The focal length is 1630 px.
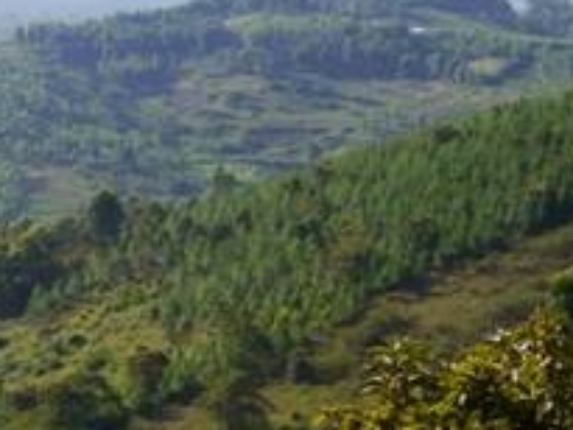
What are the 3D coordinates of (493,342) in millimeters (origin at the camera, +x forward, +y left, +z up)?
(12898, -1511, -964)

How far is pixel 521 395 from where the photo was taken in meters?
11.8

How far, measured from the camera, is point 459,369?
11903 mm

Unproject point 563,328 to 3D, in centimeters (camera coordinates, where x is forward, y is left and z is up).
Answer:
(1273, -198, -84)

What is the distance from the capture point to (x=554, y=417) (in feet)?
38.5

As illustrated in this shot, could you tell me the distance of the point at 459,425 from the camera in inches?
466

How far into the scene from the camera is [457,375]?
1188 centimetres

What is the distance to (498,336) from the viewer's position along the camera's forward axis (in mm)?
12794

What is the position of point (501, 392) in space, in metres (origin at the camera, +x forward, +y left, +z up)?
(11.89, -1.45, -1.24)

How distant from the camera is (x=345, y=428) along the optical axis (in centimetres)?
1260

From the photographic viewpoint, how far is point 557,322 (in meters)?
12.7

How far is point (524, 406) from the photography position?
1180 cm
